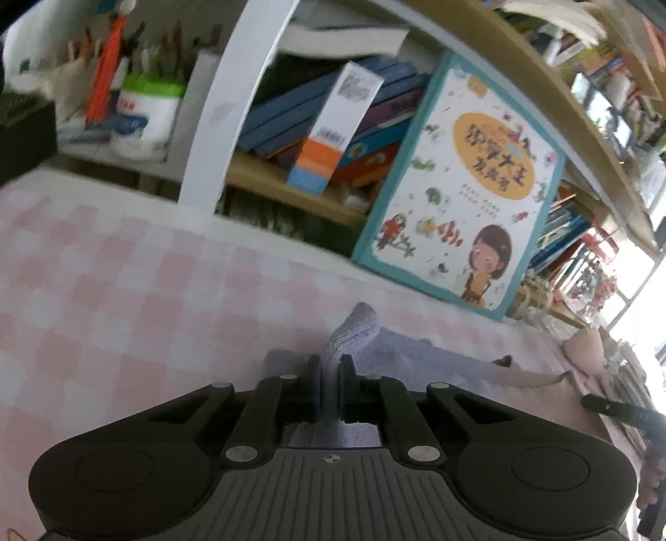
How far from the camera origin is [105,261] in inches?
6.95

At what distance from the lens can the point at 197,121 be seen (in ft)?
0.95

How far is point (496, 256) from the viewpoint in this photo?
14.35 inches

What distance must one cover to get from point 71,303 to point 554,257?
0.71 m

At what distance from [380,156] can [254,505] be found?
1.264 ft

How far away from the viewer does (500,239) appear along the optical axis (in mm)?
357

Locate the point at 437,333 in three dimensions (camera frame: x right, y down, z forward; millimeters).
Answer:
(104, 47, 301)

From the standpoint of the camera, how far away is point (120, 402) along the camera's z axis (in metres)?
0.12

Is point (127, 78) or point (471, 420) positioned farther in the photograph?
point (127, 78)

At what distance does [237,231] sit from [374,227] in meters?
0.14

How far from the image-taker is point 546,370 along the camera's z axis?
0.35m

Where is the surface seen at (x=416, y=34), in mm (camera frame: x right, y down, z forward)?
(116, -355, 317)

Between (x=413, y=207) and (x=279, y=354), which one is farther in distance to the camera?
(x=413, y=207)

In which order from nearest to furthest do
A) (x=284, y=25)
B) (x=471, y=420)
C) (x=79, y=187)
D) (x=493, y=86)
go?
(x=471, y=420), (x=284, y=25), (x=79, y=187), (x=493, y=86)

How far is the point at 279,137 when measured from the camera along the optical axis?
1.092 feet

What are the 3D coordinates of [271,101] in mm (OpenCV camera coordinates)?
(-72, -213, 307)

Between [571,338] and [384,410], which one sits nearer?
[384,410]

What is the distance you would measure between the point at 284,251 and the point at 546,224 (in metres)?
0.47

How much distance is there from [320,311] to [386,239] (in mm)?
125

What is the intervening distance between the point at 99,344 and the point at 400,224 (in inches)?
11.58

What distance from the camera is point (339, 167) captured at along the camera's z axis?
365 millimetres

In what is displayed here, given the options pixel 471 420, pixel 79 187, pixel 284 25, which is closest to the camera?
pixel 471 420

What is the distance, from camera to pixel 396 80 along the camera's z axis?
311mm
